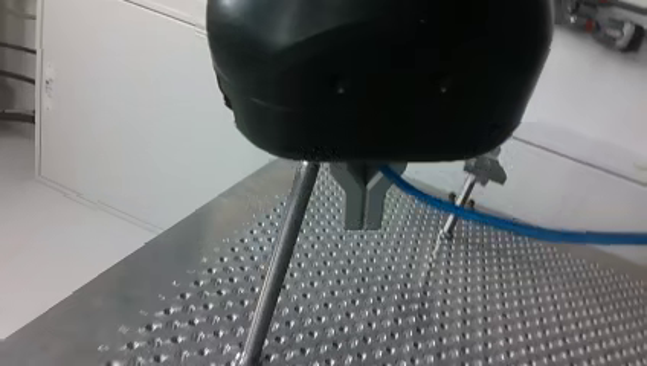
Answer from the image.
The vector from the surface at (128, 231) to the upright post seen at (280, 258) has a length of one hundred forty centimetres.
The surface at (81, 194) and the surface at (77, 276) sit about thirty-nine centimetres from each other.
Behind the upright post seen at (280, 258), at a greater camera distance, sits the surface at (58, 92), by one hundred seventeen centimetres.
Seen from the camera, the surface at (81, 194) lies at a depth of one hundred fifty-seven centimetres.
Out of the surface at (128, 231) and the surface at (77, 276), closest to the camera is the surface at (77, 276).
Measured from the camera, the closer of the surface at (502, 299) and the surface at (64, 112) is the surface at (502, 299).
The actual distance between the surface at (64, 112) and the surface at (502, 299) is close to one hundred forty-six centimetres.
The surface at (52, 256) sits one hundred thirty-three centimetres from the camera.
